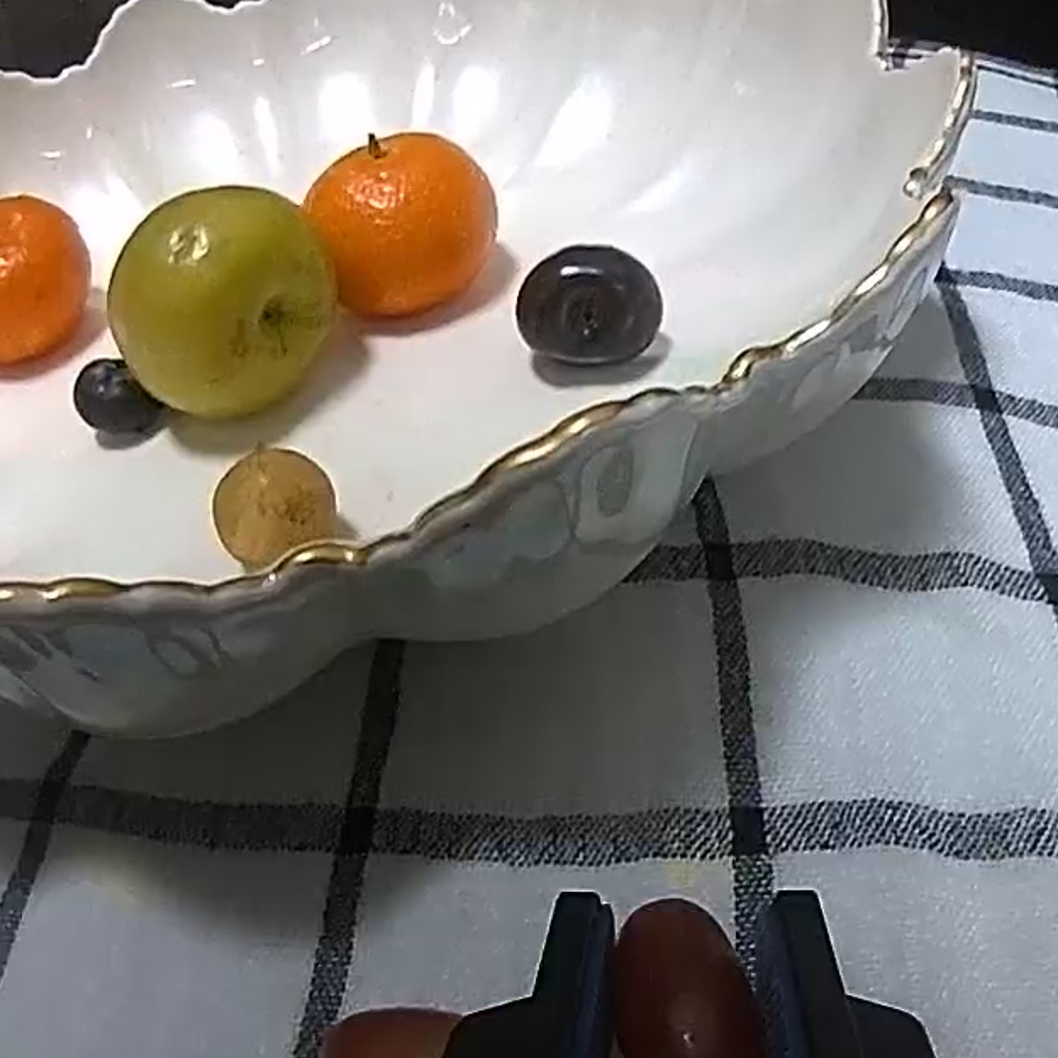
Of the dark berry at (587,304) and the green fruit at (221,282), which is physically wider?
The green fruit
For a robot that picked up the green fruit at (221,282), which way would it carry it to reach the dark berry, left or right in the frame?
Right
